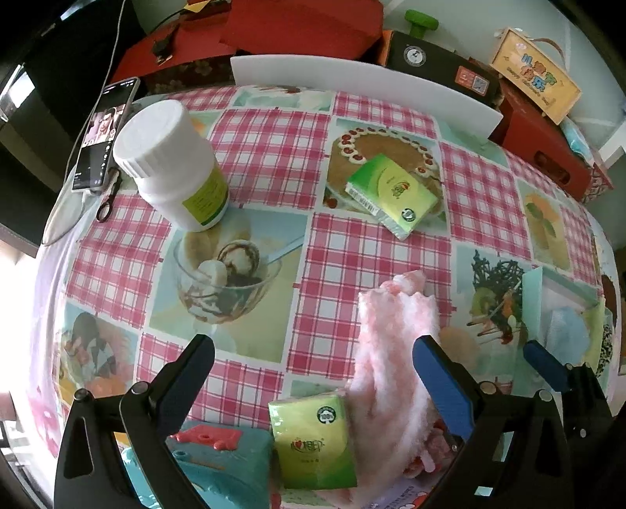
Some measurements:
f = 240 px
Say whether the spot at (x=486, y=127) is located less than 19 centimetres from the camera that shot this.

Nope.

